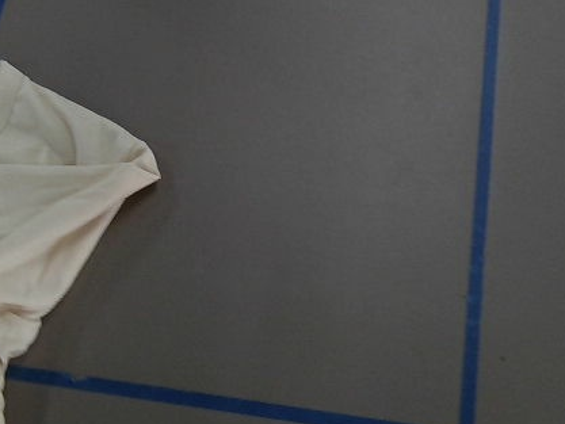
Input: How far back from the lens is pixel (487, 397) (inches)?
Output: About 16.6 inches
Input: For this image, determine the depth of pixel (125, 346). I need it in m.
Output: About 0.423 meters
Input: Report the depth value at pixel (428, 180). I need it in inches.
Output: About 18.5 inches
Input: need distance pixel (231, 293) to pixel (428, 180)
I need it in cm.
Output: About 16.7 centimeters
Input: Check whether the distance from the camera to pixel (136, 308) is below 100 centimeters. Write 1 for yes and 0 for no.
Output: 1
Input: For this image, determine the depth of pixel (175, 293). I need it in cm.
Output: About 43.6 centimeters
